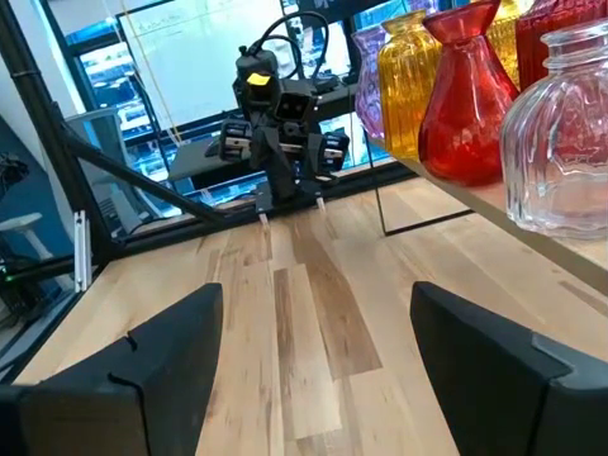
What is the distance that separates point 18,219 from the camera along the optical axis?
1714mm

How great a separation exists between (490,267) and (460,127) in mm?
236

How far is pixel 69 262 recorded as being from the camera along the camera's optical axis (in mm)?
777

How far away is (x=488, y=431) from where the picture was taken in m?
0.076

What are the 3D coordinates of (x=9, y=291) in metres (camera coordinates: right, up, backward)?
(-0.580, -0.126, -0.773)

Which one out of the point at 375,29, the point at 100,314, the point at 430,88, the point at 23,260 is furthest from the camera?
the point at 23,260

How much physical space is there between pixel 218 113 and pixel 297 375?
321.6 cm

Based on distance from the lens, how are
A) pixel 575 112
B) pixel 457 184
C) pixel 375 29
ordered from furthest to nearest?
pixel 375 29
pixel 457 184
pixel 575 112

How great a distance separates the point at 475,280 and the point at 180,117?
3.236 m

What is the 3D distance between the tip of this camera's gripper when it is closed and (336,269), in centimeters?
41.5

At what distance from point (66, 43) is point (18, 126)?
2.395 feet

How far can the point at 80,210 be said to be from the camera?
0.725 m

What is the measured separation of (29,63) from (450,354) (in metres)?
0.779

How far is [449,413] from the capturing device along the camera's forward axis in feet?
0.295

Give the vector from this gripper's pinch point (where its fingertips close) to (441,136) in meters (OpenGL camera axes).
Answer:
(0.080, 0.075, -0.149)

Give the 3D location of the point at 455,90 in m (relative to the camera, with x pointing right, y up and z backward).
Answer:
(0.090, 0.082, -0.252)

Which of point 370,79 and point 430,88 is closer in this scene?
point 430,88

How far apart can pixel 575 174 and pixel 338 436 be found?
226 mm

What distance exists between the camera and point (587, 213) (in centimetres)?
16.4

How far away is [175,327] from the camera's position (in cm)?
7.7

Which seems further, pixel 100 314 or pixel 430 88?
pixel 100 314

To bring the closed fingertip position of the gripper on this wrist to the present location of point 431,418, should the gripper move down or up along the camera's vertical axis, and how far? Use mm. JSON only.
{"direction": "down", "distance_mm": 113}

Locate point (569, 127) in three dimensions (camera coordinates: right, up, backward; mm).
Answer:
(103, 39, -166)

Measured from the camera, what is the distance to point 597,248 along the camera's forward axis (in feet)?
0.533

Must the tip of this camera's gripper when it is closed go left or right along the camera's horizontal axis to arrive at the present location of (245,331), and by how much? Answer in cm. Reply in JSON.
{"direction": "left", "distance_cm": 6.9}

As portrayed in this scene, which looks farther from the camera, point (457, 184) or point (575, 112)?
point (457, 184)

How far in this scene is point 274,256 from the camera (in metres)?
0.601
